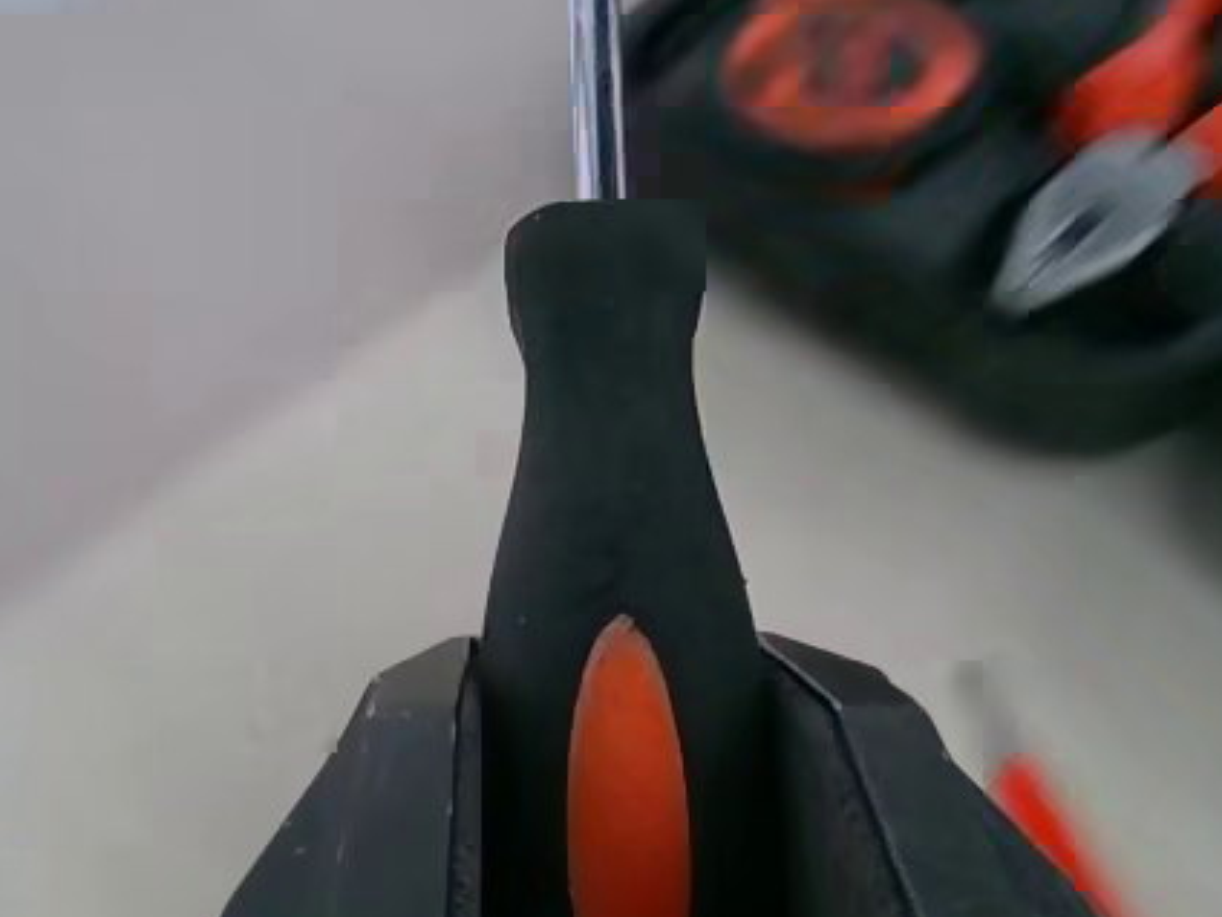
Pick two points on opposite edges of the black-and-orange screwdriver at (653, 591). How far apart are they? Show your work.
Real span ≈ 1.9 cm
Edges: (487, 597), (743, 588)
Span in the image = √((743 − 487)² + (597 − 588)²) = 256 px
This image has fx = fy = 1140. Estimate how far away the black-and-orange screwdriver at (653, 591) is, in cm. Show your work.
Depth = focal length × real span / span in the image = 1140 × 1.9 / 256 = 8.5 cm
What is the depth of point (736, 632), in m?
0.08
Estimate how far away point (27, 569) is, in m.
0.21
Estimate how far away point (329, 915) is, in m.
0.06
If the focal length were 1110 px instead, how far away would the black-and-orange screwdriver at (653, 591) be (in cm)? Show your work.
Depth = focal length × real span / span in the image = 1110 × 1.9 / 256 = 8.2 cm
